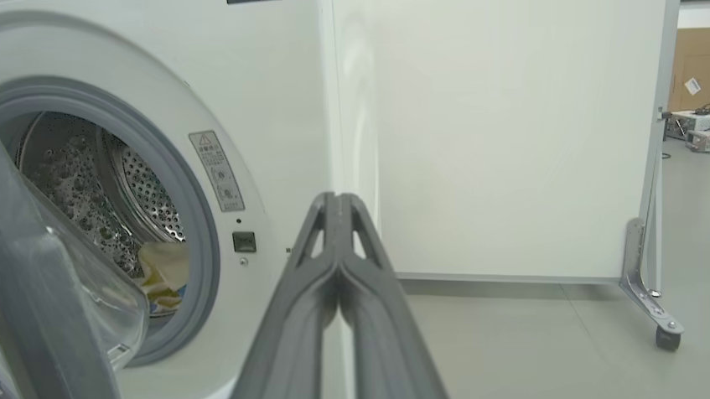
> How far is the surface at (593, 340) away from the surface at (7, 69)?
About 104.6cm apart.
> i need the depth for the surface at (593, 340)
About 89.5cm from the camera.
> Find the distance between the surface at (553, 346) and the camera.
88.2cm or so.
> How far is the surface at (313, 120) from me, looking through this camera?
It's roughly 30.2cm from the lens.
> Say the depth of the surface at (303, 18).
27.2cm or so.
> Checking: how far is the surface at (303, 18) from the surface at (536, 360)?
I get 81.2cm.
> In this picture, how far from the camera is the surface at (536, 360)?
84.6cm or so.
